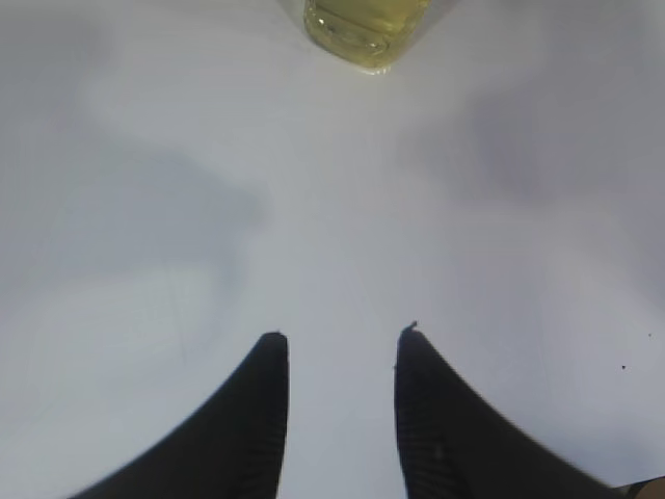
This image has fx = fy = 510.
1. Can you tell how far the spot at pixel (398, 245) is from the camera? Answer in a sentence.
The spot at pixel (398, 245) has a depth from the camera of 30 cm.
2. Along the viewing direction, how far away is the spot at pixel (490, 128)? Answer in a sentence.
The spot at pixel (490, 128) sits 31 cm from the camera.
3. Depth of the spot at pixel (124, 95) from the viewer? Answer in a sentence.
From the lens, the spot at pixel (124, 95) is about 29 cm away.
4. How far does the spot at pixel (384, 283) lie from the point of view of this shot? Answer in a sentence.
In this image, the depth of the spot at pixel (384, 283) is roughly 30 cm.
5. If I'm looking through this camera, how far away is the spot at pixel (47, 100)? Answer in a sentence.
The z-distance from the camera to the spot at pixel (47, 100) is 28 cm.
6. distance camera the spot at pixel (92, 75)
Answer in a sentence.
The depth of the spot at pixel (92, 75) is 29 cm.
